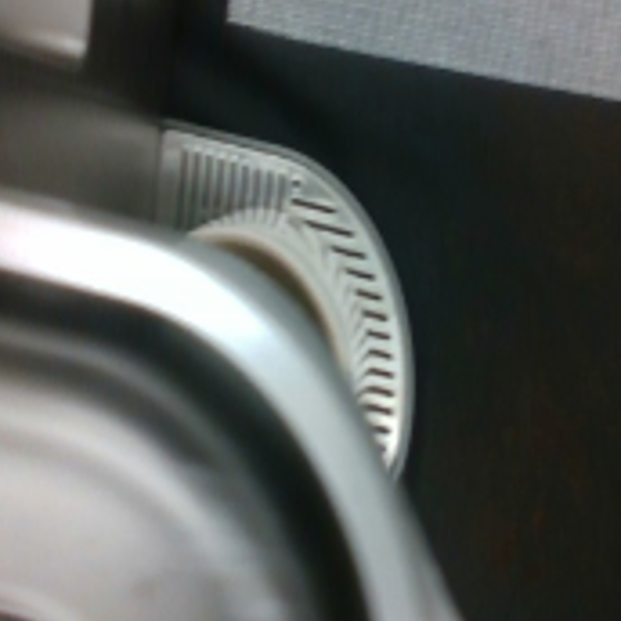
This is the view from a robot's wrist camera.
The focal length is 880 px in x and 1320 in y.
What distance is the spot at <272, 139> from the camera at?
42.7 cm

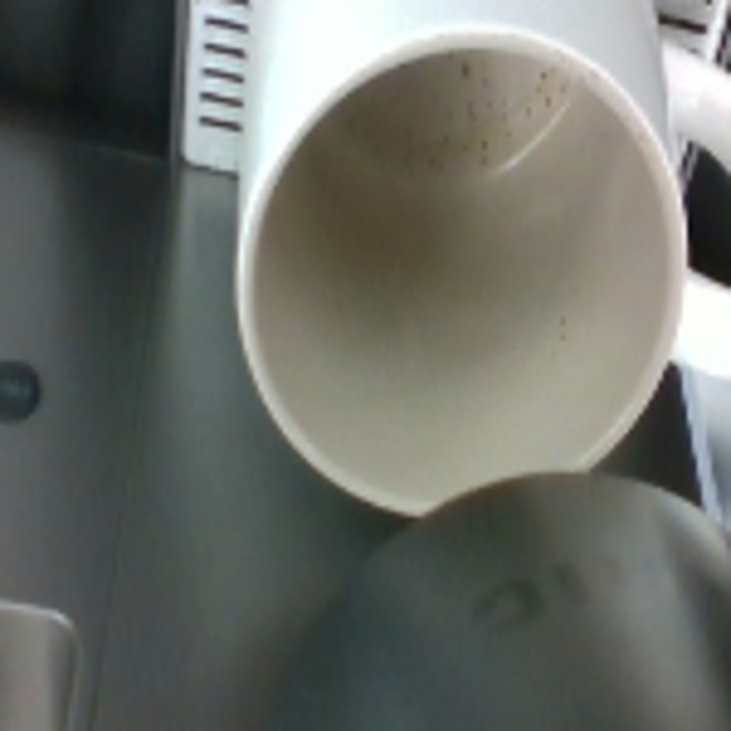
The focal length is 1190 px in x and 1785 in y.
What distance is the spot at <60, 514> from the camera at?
28.1 cm

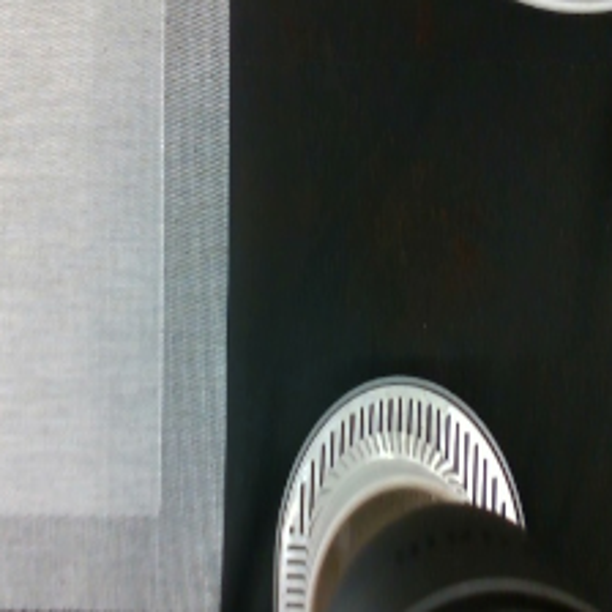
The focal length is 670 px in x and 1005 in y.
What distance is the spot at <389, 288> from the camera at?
42.6 cm

